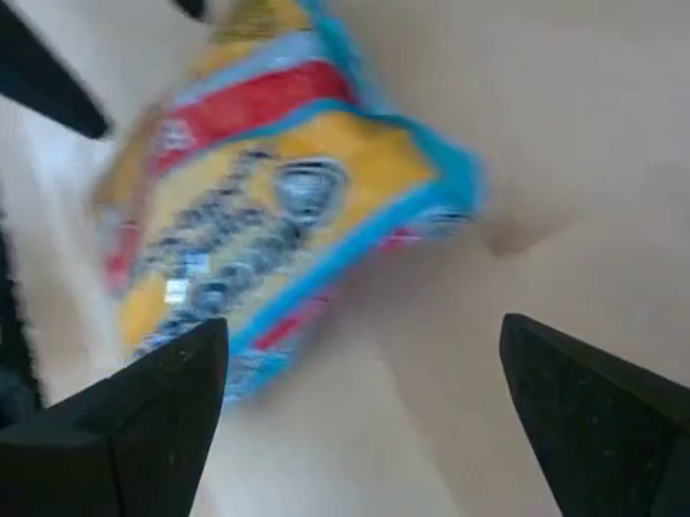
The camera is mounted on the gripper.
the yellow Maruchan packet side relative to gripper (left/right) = left
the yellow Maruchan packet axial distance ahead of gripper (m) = 0.03
